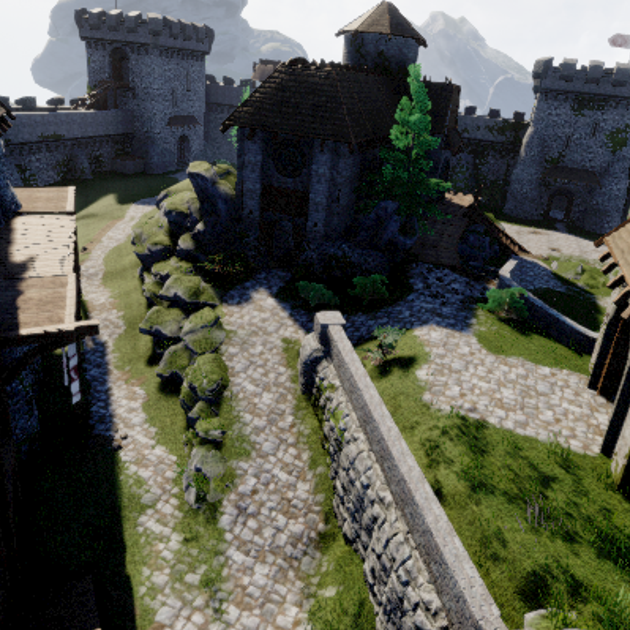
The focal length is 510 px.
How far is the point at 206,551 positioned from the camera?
1552cm

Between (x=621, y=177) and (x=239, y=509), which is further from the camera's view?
(x=621, y=177)

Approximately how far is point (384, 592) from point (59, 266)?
14751 millimetres

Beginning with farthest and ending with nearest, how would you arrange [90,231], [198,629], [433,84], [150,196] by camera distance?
[150,196] > [90,231] > [433,84] > [198,629]

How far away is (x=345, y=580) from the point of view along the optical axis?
1428 cm

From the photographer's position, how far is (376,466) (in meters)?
14.4

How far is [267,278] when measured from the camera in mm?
26824

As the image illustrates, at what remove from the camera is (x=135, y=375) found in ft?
75.3

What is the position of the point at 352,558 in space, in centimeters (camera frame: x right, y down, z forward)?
(107, 647, 1452)

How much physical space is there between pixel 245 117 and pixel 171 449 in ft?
52.8

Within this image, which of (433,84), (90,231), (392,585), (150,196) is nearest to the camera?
(392,585)

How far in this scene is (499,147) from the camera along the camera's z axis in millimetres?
57215

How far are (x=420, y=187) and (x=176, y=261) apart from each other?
44.3 ft

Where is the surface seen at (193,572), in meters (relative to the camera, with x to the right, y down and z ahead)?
(-3.30, 6.96, 15.06)

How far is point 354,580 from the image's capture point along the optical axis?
14042mm

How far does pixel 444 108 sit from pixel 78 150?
3956 cm

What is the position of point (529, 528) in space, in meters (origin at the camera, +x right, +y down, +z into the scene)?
(4.77, 4.62, 11.52)

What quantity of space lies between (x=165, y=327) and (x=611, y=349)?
1801 cm

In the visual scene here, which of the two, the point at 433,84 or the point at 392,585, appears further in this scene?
the point at 433,84

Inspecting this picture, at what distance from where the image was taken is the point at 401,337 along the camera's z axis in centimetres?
1986

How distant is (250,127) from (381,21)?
1517cm

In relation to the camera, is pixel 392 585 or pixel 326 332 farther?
pixel 326 332

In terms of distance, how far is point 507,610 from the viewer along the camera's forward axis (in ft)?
34.1
